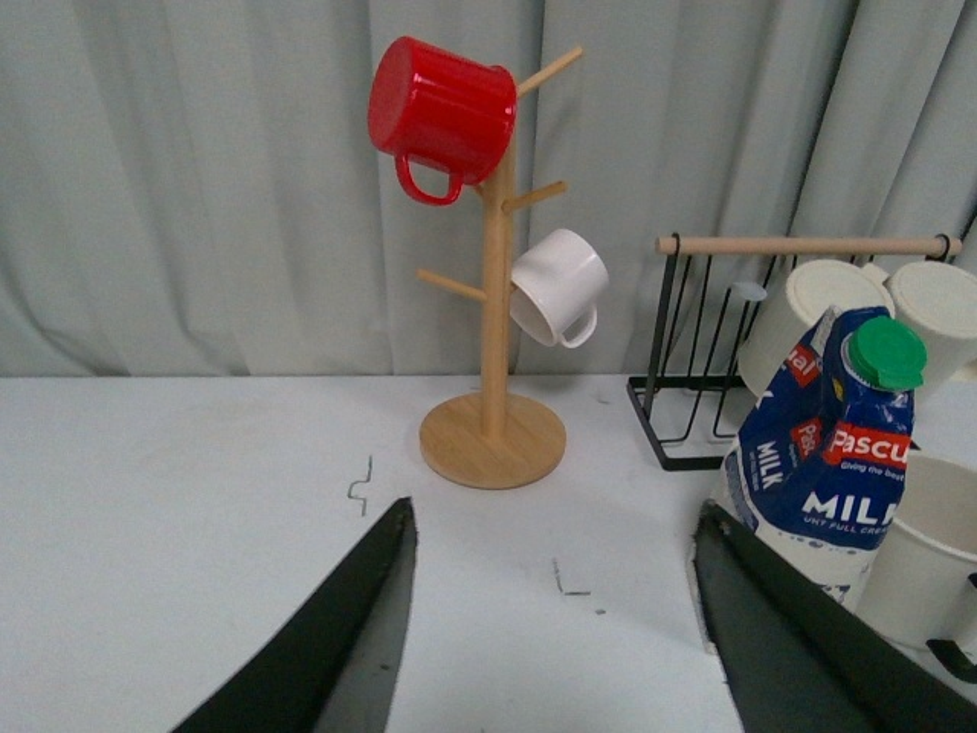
1. What's the forward offset of the cup located at (931, 556) from the fingertips along the tool axis? (in millimetres) Reply in plain English.
Estimated 154 mm.
2. Relative to the gripper's current aim, how far over and up or down is the cup located at (931, 556)? (in millimetres) Reply in plain English.
Shift 229 mm right and 176 mm down.
3. How far forward, along the gripper's axis, is the milk located at (832, 466) from the tips of the jaws? (in millimetres) Reply in plain English.
Approx. 132 mm.
